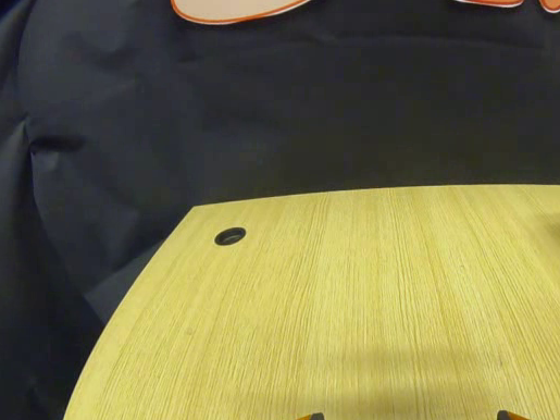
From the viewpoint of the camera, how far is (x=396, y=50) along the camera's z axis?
41.0 centimetres

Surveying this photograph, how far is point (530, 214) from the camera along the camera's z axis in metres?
0.397

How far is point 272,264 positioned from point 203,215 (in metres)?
0.210

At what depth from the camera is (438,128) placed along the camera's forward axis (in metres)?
0.459

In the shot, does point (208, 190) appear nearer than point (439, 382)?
No

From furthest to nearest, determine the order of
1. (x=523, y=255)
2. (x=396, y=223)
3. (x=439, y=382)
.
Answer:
(x=396, y=223) → (x=523, y=255) → (x=439, y=382)

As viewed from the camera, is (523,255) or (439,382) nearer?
(439,382)

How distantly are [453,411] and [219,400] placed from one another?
0.651 feet

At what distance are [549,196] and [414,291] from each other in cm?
32.8

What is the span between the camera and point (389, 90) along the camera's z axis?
1.456 feet

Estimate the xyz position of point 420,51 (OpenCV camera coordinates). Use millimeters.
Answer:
(160, -252, 402)

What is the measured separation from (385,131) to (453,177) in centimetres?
14.2

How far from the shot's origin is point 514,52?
1.195ft

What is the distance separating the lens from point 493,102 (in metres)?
0.415

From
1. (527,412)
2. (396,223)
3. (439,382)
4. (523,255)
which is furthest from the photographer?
(396,223)

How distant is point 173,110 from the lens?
507 millimetres

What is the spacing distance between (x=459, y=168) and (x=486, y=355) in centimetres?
35.4

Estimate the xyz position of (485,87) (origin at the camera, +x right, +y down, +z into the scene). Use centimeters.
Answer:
(26.4, -21.3, 40.6)

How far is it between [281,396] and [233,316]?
0.127 meters

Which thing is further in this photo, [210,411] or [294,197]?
[294,197]

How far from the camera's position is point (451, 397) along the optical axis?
20.2 cm

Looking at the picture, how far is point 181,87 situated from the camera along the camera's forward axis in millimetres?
485

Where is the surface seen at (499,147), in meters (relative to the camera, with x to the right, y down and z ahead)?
(0.320, -0.124, 0.449)
